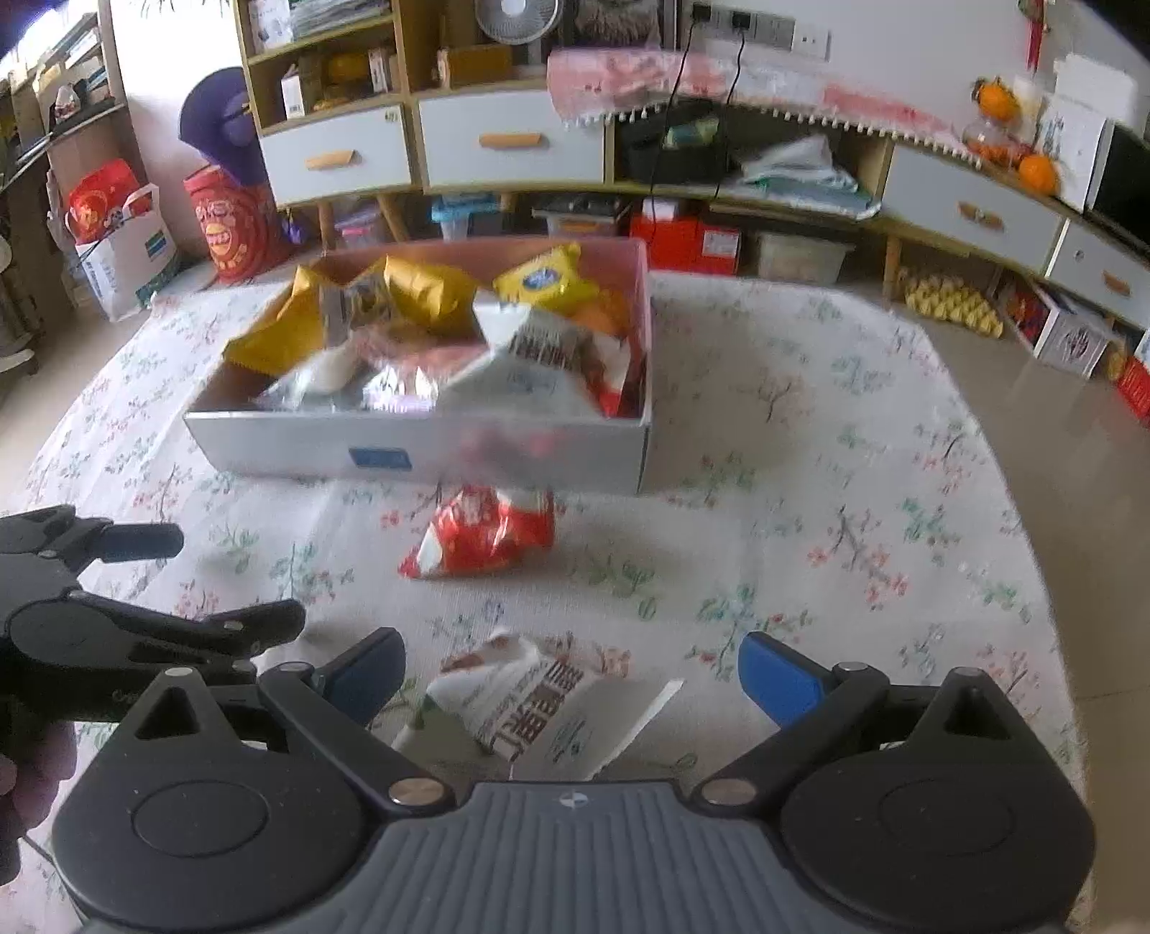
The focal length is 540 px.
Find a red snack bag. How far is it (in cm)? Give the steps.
Pixel: (482, 535)
Edge pixels: (473, 487), (479, 575)
Apparent size = √((479 - 473)² + (575 - 487)²) = 88 px
Actual size ≈ 3.6 cm
Distance from the camera = focal length × actual size / apparent size = 540 × 3.6 / 88 = 22.1 cm
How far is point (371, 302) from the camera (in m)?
0.286
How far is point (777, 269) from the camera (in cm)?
101.3
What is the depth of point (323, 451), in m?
0.246
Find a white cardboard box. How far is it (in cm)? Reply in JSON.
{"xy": [287, 445], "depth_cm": 24.5}
